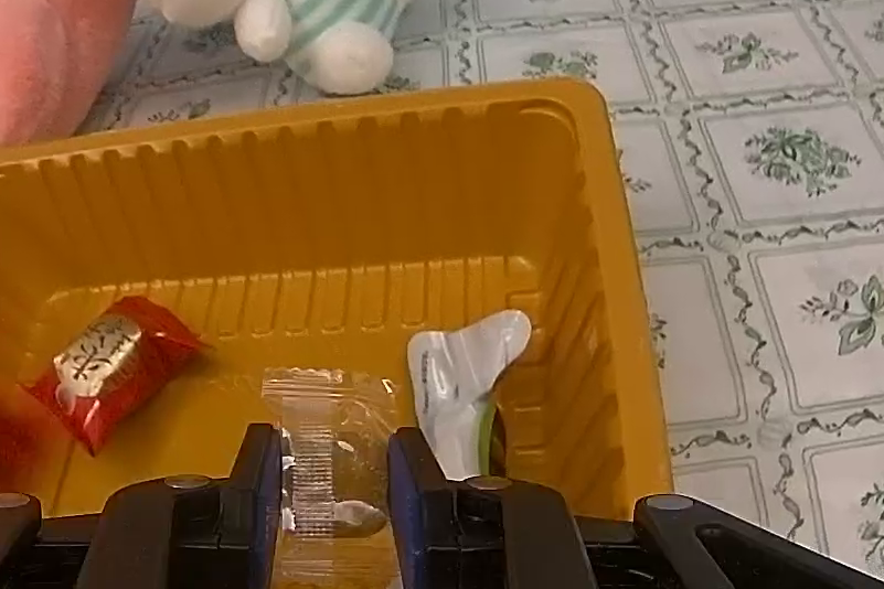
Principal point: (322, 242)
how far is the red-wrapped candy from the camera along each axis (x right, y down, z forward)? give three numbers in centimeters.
-7.2, 3.5, 29.6
